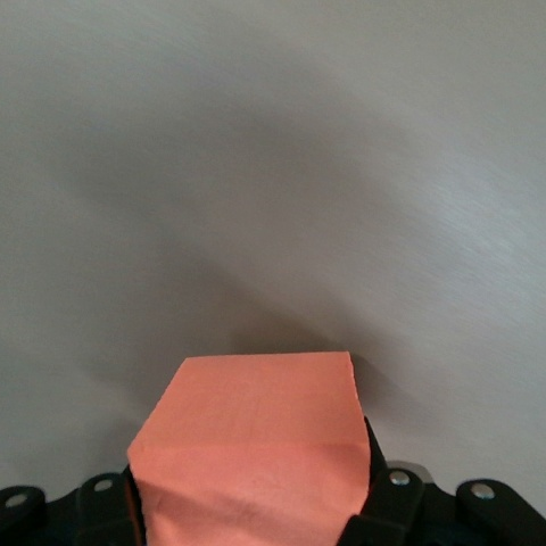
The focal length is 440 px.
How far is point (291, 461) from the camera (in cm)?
10.8
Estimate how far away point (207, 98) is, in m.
0.156
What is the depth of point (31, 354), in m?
0.186
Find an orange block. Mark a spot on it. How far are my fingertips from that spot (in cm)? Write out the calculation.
Where the fingertips would meet: pixel (265, 435), depth ≈ 16.4 cm
Orange block: pixel (249, 455), depth ≈ 10.9 cm
Forward = object depth − fingertip depth = 10.9 − 16.4 = -5.5 cm
Right of the fingertips ≈ 0.0 cm
Down from the fingertips ≈ -1.5 cm
Distance = √(forward² + right² + down²) = √((-5.5)² + 0.0² + (-1.5)²) = 5.7 cm
